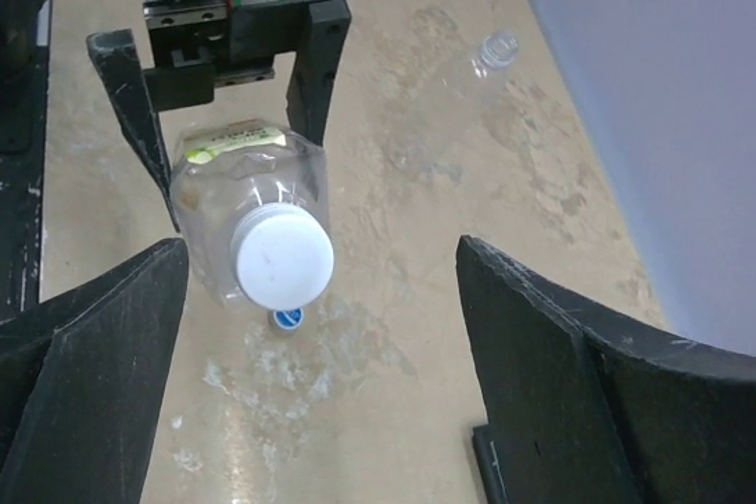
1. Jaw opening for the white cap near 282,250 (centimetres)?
3.8cm.
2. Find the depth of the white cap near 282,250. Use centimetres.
20.5cm.
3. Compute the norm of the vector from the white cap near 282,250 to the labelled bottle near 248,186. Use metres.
0.054m.
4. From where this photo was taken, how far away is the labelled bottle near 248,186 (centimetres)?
25.0cm.
